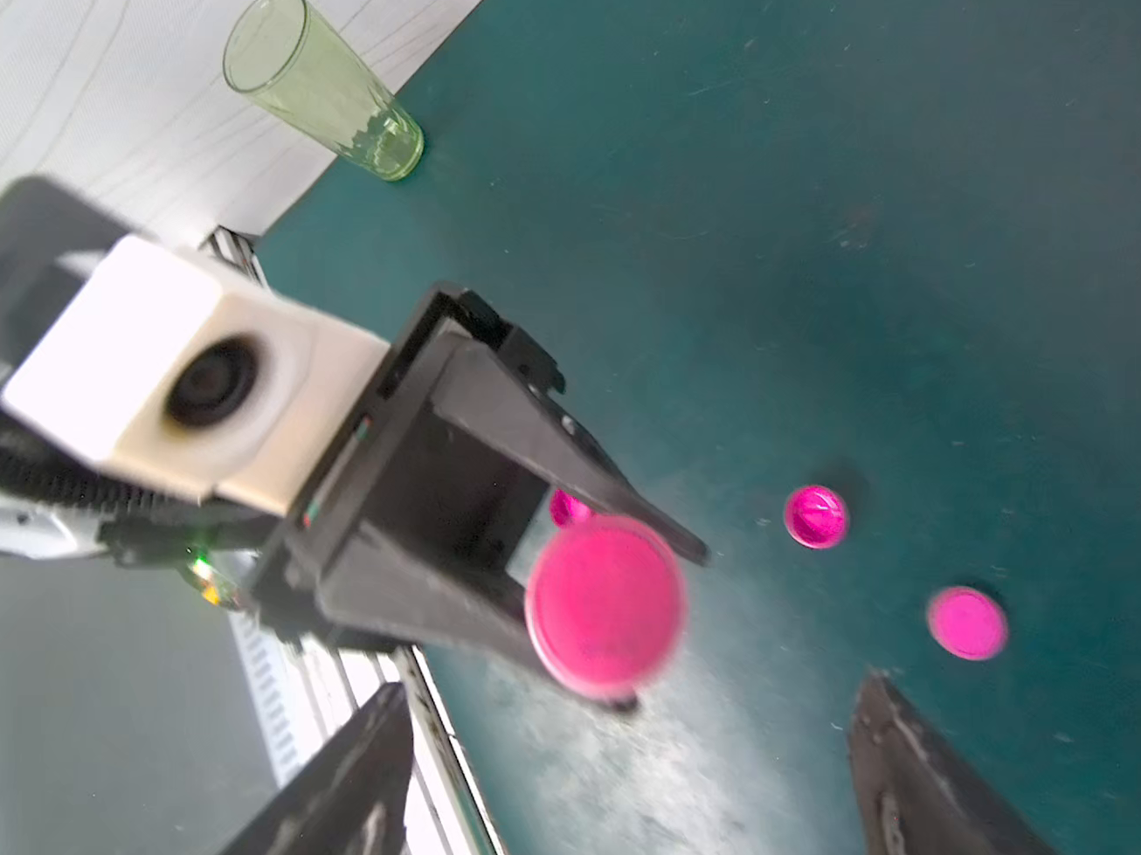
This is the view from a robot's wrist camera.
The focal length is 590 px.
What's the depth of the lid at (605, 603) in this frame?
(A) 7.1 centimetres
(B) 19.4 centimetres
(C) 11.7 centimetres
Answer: (C) 11.7 centimetres
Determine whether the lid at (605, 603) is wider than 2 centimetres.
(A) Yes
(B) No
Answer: (A) Yes
